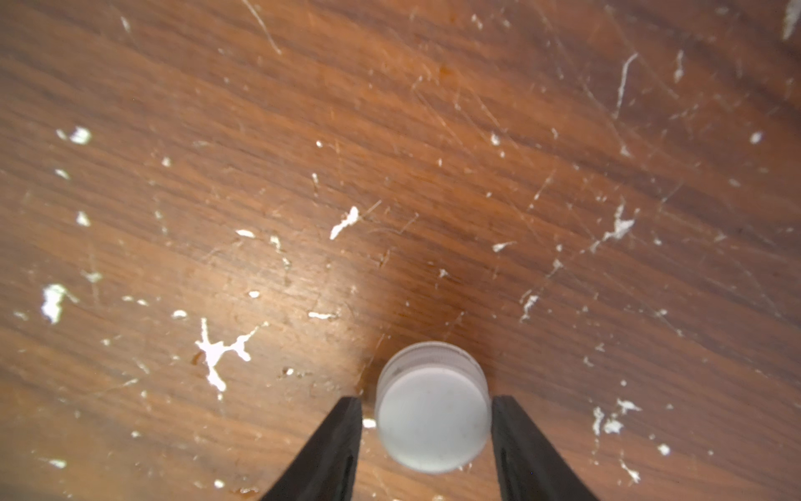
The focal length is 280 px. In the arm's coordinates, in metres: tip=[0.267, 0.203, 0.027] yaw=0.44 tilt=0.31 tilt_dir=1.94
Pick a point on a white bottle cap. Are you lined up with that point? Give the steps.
White bottle cap: at (432, 393)
Where the gripper would land: (415, 412)
Error right in the picture ≈ 0.004 m
Error up in the picture ≈ 0.011 m
Picture right, in the arm's axes = (cos(yaw), sin(yaw)) = (cos(0.44), sin(0.44)) = (0.905, 0.426)
Picture up, in the arm's axes = (-sin(yaw), cos(yaw)) = (-0.426, 0.905)
Move = error right × picture right + error up × picture up = 0.004 × (0.905, 0.426) + 0.011 × (-0.426, 0.905) = (-0.001, 0.012) m
New position = tip + move = (0.267, 0.203) + (-0.001, 0.012) = (0.266, 0.215) m
Distance to move = √((-0.001)² + 0.012²) = 0.012 m
Lined up (within 0.02 m)? 0.012 < 0.02, so yes
